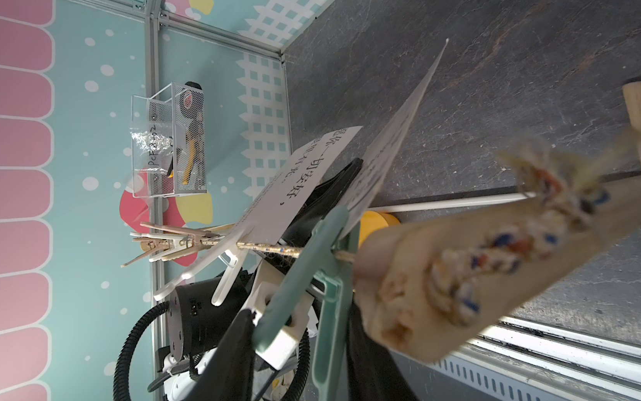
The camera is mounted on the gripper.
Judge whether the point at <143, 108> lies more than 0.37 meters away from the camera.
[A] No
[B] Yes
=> [B] Yes
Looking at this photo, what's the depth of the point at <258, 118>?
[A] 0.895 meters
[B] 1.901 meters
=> [A] 0.895 meters
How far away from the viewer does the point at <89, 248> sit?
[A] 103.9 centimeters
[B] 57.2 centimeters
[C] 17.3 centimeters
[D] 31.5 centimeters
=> [B] 57.2 centimeters
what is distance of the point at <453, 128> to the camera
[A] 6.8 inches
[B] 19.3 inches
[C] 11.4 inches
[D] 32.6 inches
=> [B] 19.3 inches
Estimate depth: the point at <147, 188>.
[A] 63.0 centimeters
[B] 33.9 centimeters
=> [A] 63.0 centimeters
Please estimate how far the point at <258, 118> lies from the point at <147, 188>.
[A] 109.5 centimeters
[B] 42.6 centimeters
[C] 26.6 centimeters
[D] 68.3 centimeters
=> [B] 42.6 centimeters
